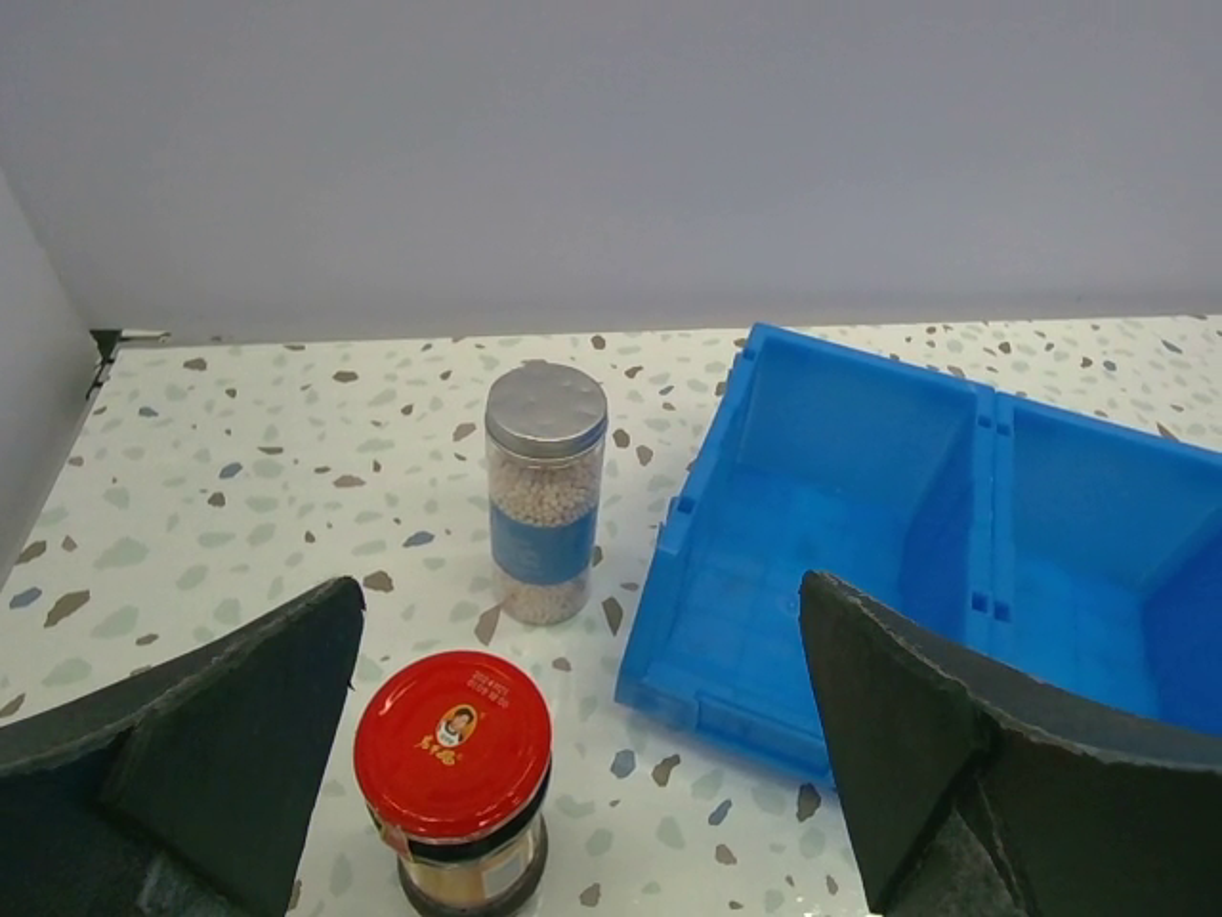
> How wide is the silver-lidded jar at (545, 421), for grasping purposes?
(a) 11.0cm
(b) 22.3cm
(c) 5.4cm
c
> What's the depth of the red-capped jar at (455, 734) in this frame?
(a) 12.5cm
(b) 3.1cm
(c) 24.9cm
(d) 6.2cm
c
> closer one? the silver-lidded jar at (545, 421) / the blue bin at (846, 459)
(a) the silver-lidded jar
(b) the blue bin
a
